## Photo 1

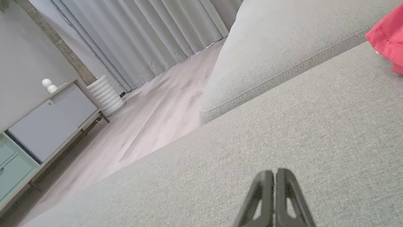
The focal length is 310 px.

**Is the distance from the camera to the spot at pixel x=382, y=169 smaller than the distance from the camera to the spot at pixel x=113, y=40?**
yep

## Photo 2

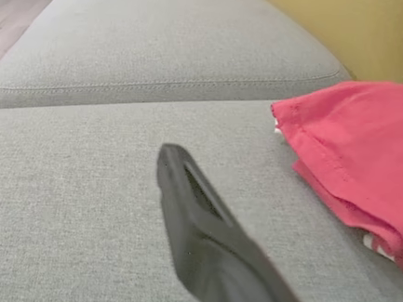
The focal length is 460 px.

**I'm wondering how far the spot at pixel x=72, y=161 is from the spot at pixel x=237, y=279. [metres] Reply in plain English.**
It's about 0.3m.

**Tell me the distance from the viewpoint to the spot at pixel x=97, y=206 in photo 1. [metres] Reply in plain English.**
0.4m from the camera.

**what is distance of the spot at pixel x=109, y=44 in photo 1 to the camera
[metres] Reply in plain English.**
About 4.1m.

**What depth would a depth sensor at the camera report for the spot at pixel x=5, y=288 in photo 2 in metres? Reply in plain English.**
Approximately 0.2m.

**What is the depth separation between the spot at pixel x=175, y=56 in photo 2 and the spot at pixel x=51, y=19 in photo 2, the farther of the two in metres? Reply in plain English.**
0.2m, approximately.

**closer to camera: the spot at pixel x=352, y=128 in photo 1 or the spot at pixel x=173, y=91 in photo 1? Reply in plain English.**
That's the spot at pixel x=352, y=128 in photo 1.

